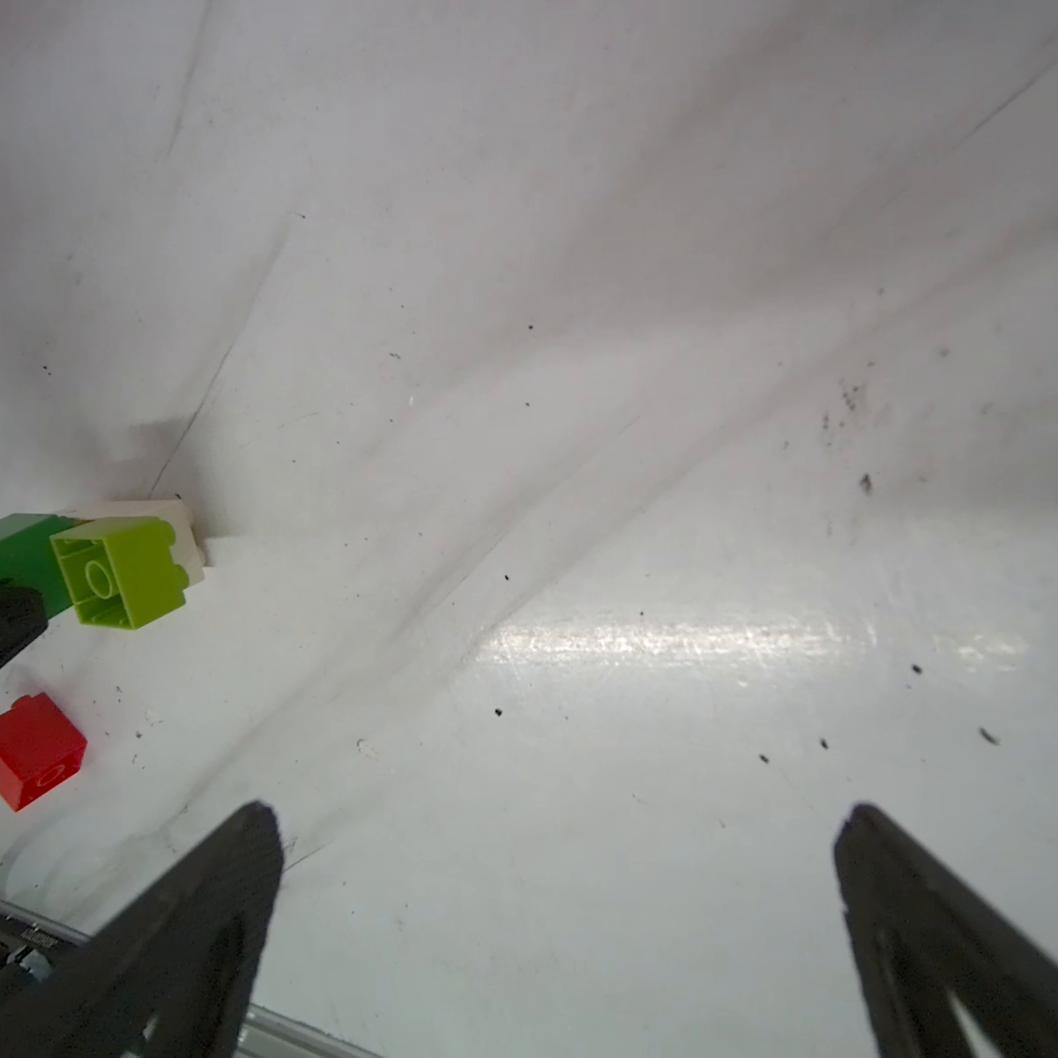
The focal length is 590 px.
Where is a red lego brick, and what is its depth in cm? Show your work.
Pixel: (30, 747)
Edges: (4, 714), (54, 786)
Size in the image = sqrt((54 - 4)^2 + (786 - 714)^2) = 88 px
Physical size: about 4.5 cm
Depth = focal length * physical size / size in the image = 590 * 4.5 / 88 = 30.2 cm
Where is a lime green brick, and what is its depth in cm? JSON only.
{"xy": [124, 578], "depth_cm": 20.2}
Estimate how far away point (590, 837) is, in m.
0.20
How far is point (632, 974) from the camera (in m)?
0.21
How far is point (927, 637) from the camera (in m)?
0.14
